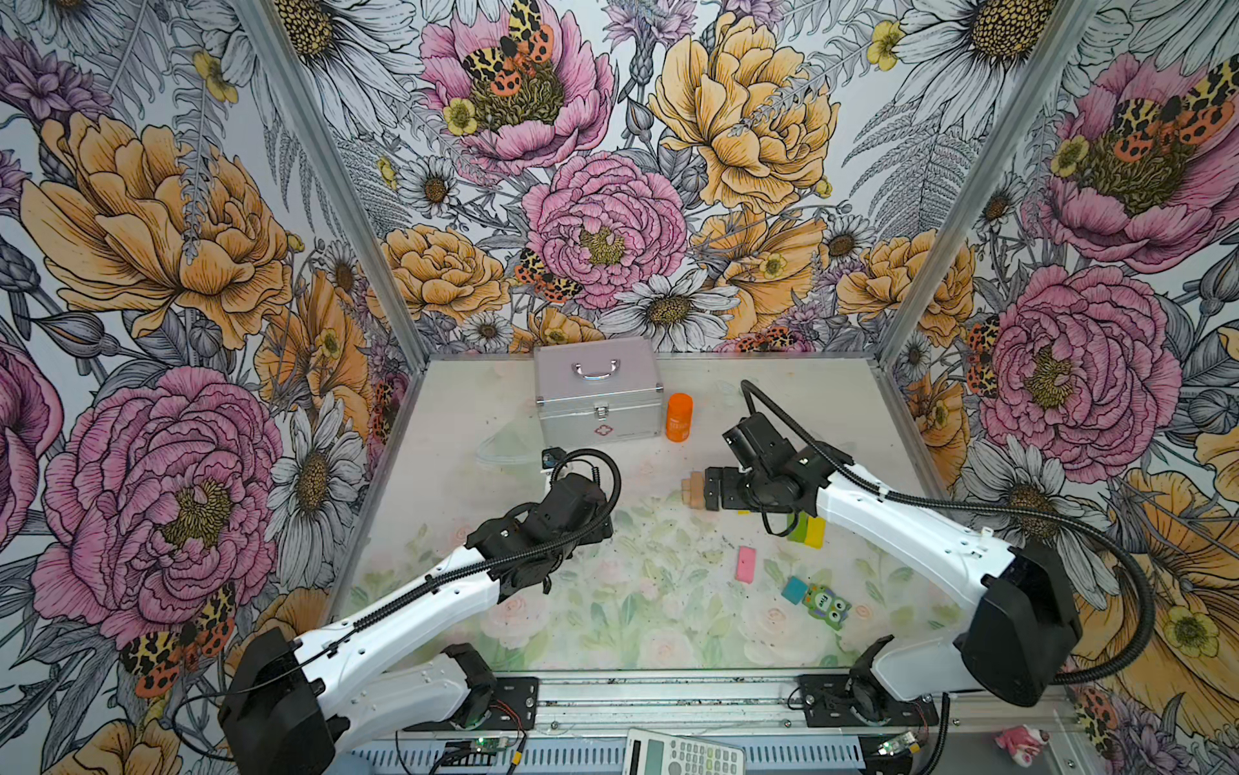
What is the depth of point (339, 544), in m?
0.944
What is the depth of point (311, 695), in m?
0.405
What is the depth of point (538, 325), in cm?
120.9
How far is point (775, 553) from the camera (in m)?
0.916
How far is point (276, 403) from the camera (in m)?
0.776
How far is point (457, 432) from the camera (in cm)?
109.2
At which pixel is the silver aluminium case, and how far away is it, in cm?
(603, 390), 96.4 cm
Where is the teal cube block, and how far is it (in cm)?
(793, 589), 86.9 cm
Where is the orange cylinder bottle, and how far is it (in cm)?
(679, 407), 102.4 cm
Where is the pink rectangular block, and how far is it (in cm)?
(746, 560), 90.5 cm
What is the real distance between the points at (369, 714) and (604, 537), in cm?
34.0
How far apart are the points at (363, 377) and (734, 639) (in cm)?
89.1
